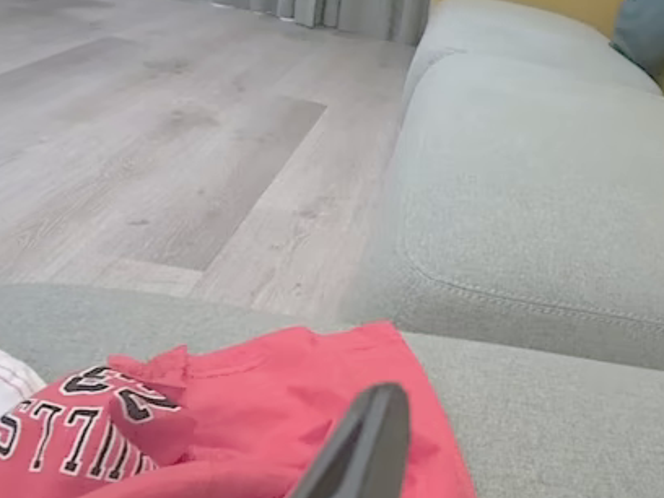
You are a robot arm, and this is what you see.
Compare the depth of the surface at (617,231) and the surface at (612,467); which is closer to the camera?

That's the surface at (612,467).

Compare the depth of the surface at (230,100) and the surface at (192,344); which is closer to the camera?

That's the surface at (192,344).

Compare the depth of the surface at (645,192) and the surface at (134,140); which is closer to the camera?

That's the surface at (645,192).

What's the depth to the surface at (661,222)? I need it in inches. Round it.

About 29 inches from the camera.

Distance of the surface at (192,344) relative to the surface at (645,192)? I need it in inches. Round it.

I'd say 21 inches.

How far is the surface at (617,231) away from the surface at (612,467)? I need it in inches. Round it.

Close to 16 inches.

